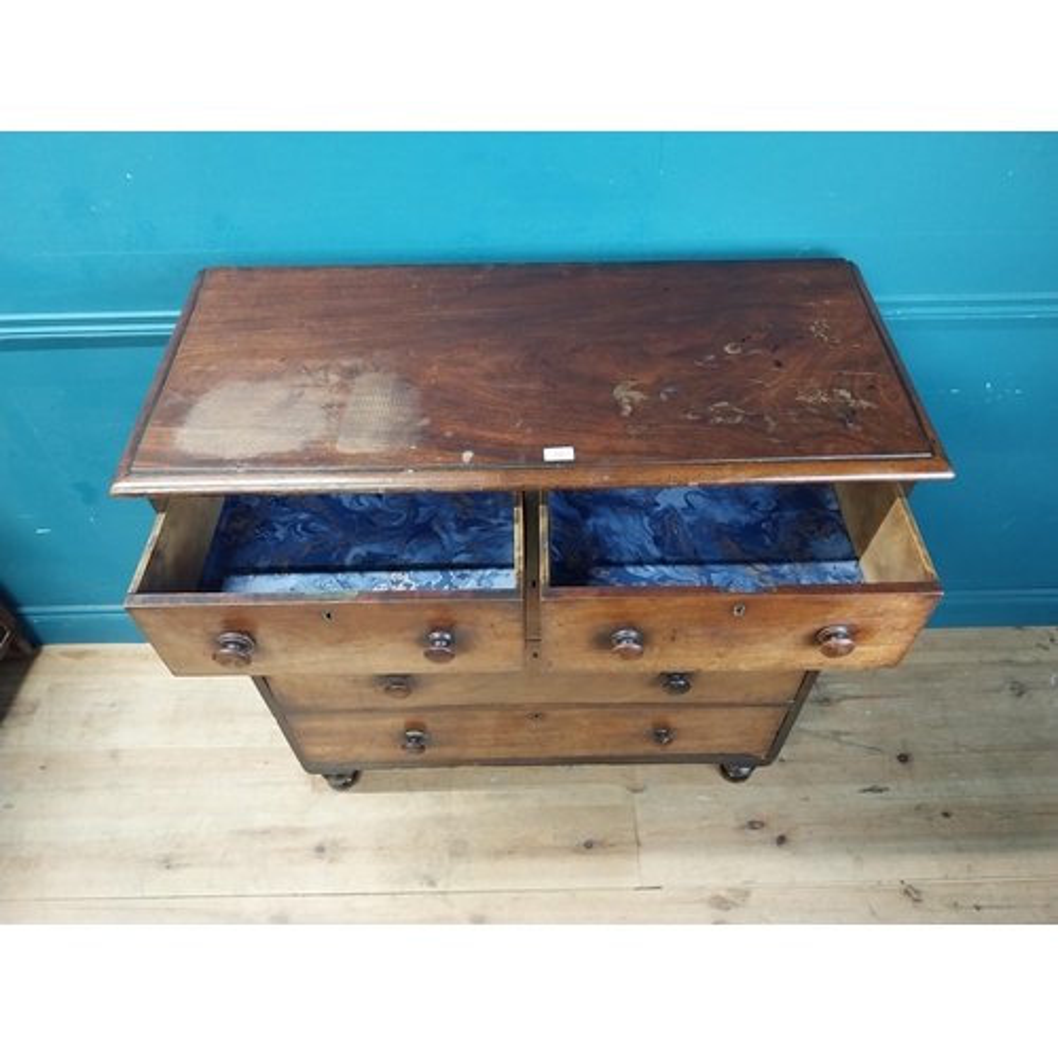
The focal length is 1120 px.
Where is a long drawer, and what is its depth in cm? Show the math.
Location: (525, 688)
Edge pixels: (263, 688), (800, 688)
Span in pixels = 800 − 263 = 537 px
Actual span ≈ 81.7 cm
Distance = focal length × actual span / span in pixels = 1120 × 81.7 / 537 = 170.4 cm
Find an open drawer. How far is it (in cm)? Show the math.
Location: (333, 582)
Edge pixels: (130, 591), (519, 578)
Span in pixels = √((519 − 130)² + (591 − 578)²) = 389 px
Actual span ≈ 54.0 cm
Distance = focal length × actual span / span in pixels = 1120 × 54.0 / 389 = 155.5 cm
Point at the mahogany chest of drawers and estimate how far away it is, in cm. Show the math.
Location: (532, 508)
Edge pixels: (113, 489), (951, 470)
Span in pixels = √((951 − 113)² + (489 − 470)²) = 838 px
Actual span ≈ 112.7 cm
Distance = focal length × actual span / span in pixels = 1120 × 112.7 / 838 = 150.6 cm
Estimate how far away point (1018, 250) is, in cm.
165.4
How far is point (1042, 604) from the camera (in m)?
2.199
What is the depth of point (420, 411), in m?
1.449
